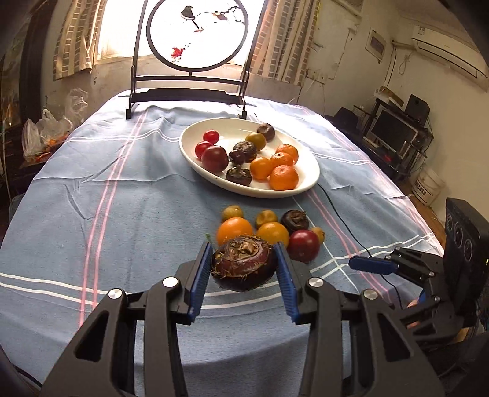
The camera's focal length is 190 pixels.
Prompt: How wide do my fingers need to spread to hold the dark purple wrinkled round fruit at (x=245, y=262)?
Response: about 3.8 centimeters

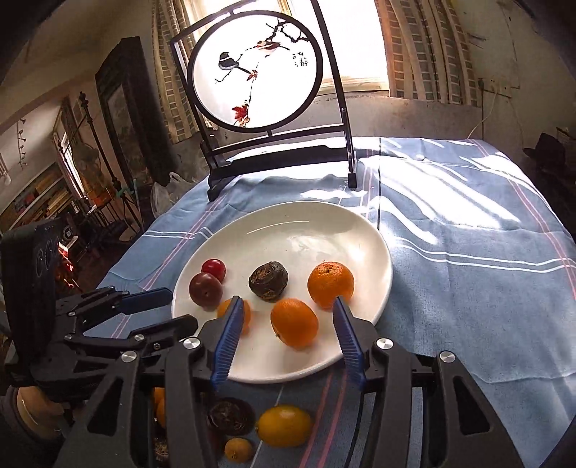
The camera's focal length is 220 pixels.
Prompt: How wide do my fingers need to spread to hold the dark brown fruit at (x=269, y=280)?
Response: about 3.9 centimeters

